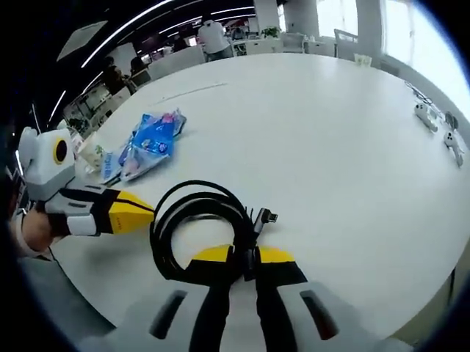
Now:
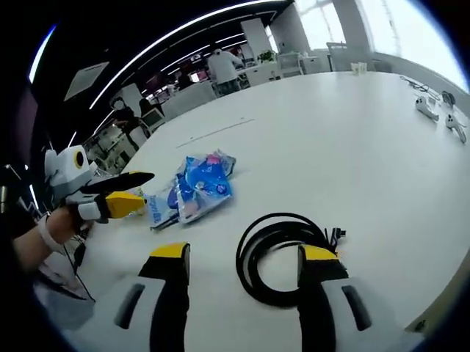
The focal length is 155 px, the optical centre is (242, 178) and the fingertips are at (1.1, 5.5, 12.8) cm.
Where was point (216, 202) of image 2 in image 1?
[154, 161]
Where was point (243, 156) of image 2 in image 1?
[199, 119]
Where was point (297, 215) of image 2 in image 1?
[219, 187]
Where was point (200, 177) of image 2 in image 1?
[149, 135]
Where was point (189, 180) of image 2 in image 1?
[138, 138]
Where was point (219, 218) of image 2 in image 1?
[155, 178]
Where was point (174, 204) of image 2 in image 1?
[122, 161]
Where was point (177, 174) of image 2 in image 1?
[133, 132]
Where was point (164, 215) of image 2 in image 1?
[113, 172]
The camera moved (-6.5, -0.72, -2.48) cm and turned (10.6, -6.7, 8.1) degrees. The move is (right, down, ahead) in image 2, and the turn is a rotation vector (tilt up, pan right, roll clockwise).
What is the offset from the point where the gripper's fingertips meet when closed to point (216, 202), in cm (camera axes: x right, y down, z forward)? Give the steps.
Same point in image 1: (154, 161)
Lens distortion: too large to triangulate
Depth by eye ≈ 24.1 cm
Right of the camera = (x - centre x) · depth / focal length = (216 - 242) · 24.1 / 155 = -4.0 cm
Down from the camera = (y - centre y) · depth / focal length = (202 - 178) · 24.1 / 155 = 3.7 cm
From the fingertips = (right, down, depth) - fingertips = (-4.0, 3.7, 24.1) - (1.1, 5.5, 12.8) = (-5.1, -1.8, 11.3) cm
Between the fingers? no
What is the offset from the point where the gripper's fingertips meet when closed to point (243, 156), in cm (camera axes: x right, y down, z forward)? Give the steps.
Same point in image 1: (199, 119)
Lens distortion: too large to triangulate
Depth by eye ≈ 33.4 cm
Right of the camera = (x - centre x) · depth / focal length = (243 - 242) · 33.4 / 155 = 0.2 cm
Down from the camera = (y - centre y) · depth / focal length = (156 - 178) · 33.4 / 155 = -4.7 cm
From the fingertips = (right, down, depth) - fingertips = (0.2, -4.7, 33.4) - (1.1, 5.5, 12.8) = (-0.9, -10.2, 20.6) cm
Between the fingers? no
